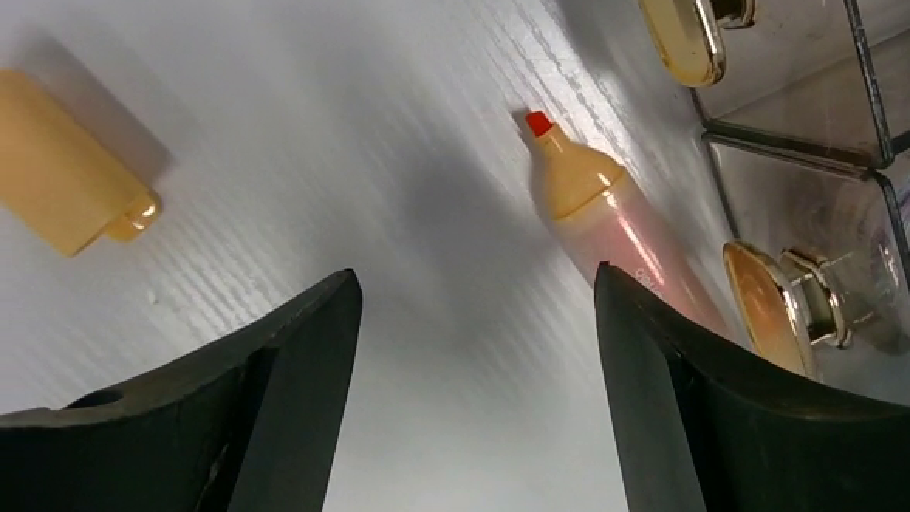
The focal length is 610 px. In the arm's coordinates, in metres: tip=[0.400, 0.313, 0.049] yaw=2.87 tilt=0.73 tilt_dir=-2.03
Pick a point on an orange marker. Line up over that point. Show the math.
Orange marker: at (604, 218)
Where the gripper would land: (468, 262)
Gap right in the picture: about 0.037 m
Gap up in the picture: about 0.010 m
Picture right, in the arm's axes = (cos(yaw), sin(yaw)) = (cos(2.87), sin(2.87)) = (-0.963, 0.268)
Picture up, in the arm's axes = (-sin(yaw), cos(yaw)) = (-0.268, -0.963)
Move = gap right * picture right + gap up * picture up = 0.037 * (-0.963, 0.268) + 0.010 * (-0.268, -0.963) = (-0.038, 0.000) m
Target = tip + move = (0.400, 0.313) + (-0.038, 0.000) = (0.362, 0.313) m
Distance to move = sqrt((-0.038)^2 + 0.000^2) = 0.038 m
Lined up before the move (within 0.02 m)? 0.038 >= 0.02, so no
